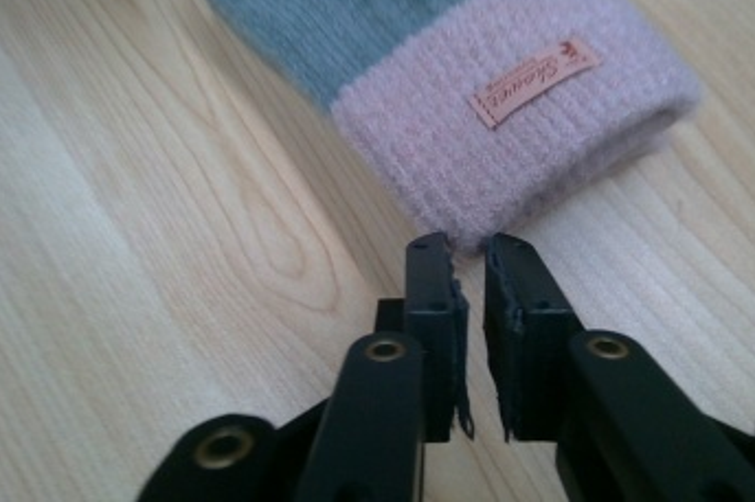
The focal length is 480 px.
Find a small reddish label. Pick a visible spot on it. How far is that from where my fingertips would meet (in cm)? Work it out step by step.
Where the fingertips would meet: at (462, 275), depth ≈ 11.2 cm
Small reddish label: at (567, 58), depth ≈ 10.9 cm
Forward = object depth - fingertip depth = 10.9 - 11.2 = -0.3 cm
Right of the fingertips ≈ 2.4 cm
Down from the fingertips ≈ -5.0 cm
Straight-line distance = √(forward² + right² + down²) = √((-0.3)² + 2.4² + (-5.0)²) = 5.6 cm
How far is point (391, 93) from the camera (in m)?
0.112
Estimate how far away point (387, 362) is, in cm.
6.8
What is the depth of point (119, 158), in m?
0.137
